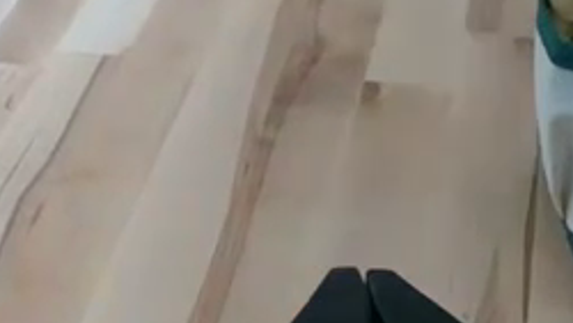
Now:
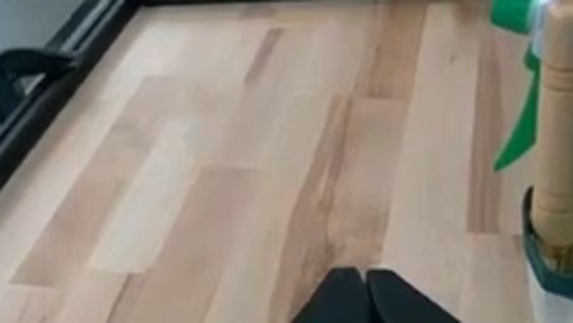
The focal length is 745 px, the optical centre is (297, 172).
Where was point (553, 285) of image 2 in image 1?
[564, 58]
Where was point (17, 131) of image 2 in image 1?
out of view
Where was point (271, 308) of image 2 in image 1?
[254, 95]
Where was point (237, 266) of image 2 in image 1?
[219, 53]
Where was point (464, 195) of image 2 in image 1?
out of view
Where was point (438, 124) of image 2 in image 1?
out of view
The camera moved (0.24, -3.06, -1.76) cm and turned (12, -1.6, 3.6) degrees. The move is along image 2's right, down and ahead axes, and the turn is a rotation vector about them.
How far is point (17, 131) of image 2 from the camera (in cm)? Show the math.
In image 1: out of view, so can't triangulate
Depth by eye ≈ 54.0 cm
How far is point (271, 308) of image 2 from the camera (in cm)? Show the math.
In image 1: (254, 95)
Lens distortion: small
With the camera's turn undone = (254, 95) rotated by (-12, 1.6, -3.6) degrees = (275, 254)
Shift in y = 254 - 308 = -54 px
Pixels from centre = 254 - 172 = 82 px
Depth = (focal length · move down - pixels from centre · move ahead) / shift = (745 · (-3.06) - 82 · (-1.76)) / (-54) = (-2279.7 - (-144.32)) / (-54) = -2135.38 / (-54) = 39.5 cm
